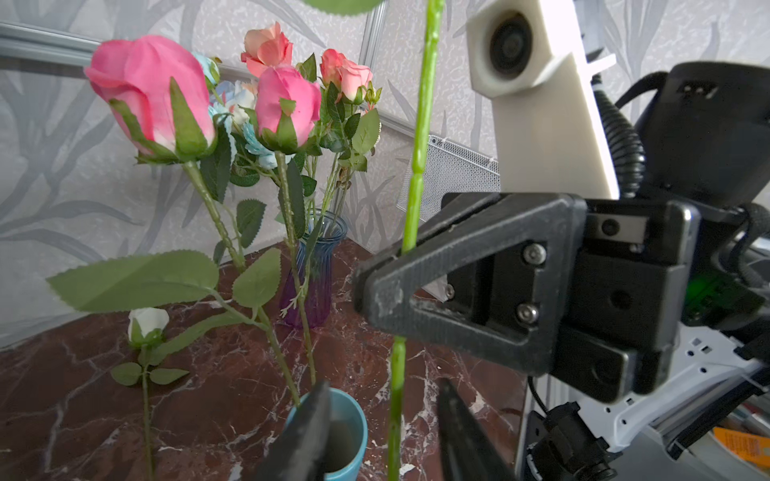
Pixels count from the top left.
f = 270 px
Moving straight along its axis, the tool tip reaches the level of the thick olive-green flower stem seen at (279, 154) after 15.8 cm.
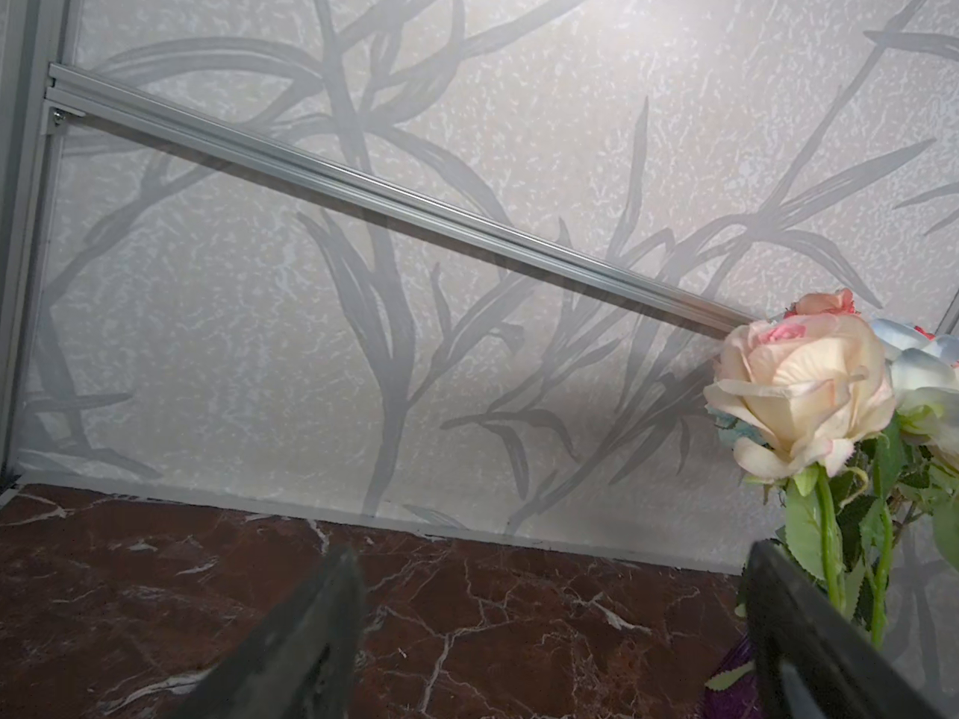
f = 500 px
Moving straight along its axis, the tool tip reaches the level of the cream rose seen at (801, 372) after 10.8 cm.
